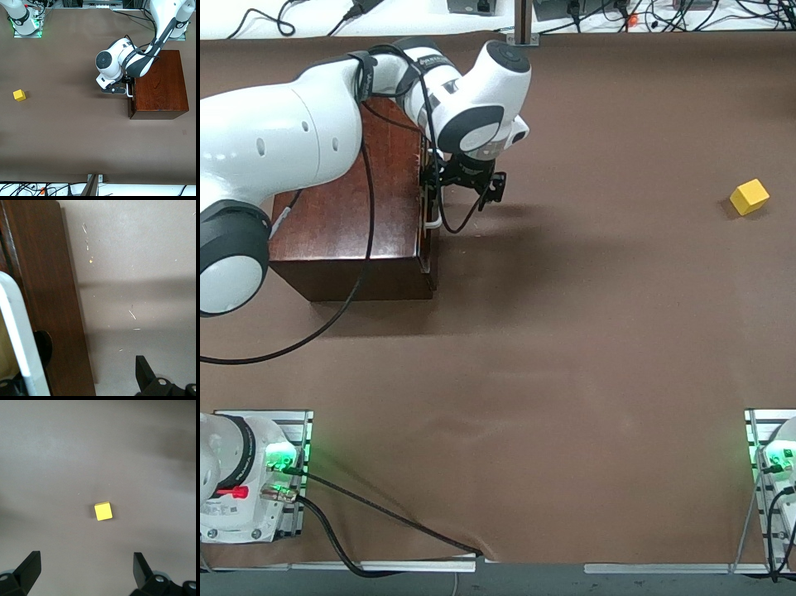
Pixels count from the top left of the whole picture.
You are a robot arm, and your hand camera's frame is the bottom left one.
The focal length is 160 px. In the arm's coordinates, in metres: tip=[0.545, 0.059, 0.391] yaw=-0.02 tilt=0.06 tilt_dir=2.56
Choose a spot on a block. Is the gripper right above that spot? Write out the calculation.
Block: at (103, 511)
Going straight down, the gripper lands at: (100, 508)
Offset right in the image ≈ 0.009 m
Offset up in the image ≈ -0.012 m
Image right, in the arm's axes = (cos(yaw), sin(yaw)) = (cos(-0.02), sin(-0.02)) = (1.000, -0.020)
Image up, in the arm's axes = (-sin(yaw), cos(yaw)) = (0.020, 1.000)
Move = offset right × image right + offset up × image up = 0.009 × (1.000, -0.020) + (-0.012) × (0.020, 1.000) = (0.009, -0.012) m
Target = tip + move = (0.545, 0.059) + (0.009, -0.012) = (0.554, 0.047) m
Length of the move = √(0.009² + (-0.012)²) = 0.015 m
Lined up (within 0.02 m)? 0.015 < 0.02, so yes
